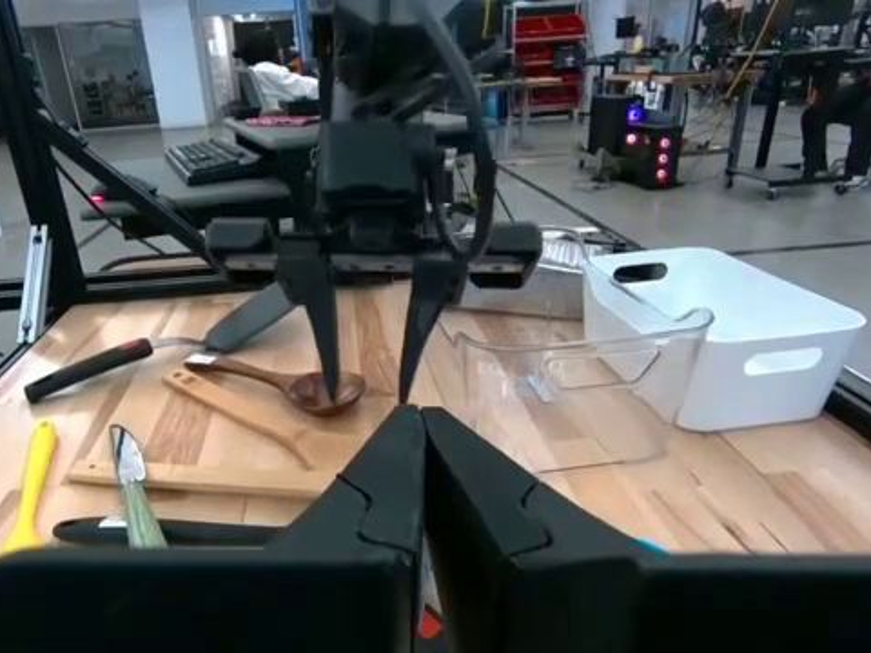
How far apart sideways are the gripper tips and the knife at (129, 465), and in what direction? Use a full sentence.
The lateral move that lines the hand up with the knife at (129, 465) is 7.4 inches to the left.

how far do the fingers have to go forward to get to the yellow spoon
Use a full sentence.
Only counting the approach direction, the yellow spoon is forward of the fingertip plane by 9.0 inches.

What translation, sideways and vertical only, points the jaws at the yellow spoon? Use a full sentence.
To aim the arm at the yellow spoon, jog it 9.4 inches to the left and 7.9 inches down.

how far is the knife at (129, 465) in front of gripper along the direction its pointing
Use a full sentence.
Depth-wise, along the approach, the knife at (129, 465) lies in front of the fingers by 10.9 inches.

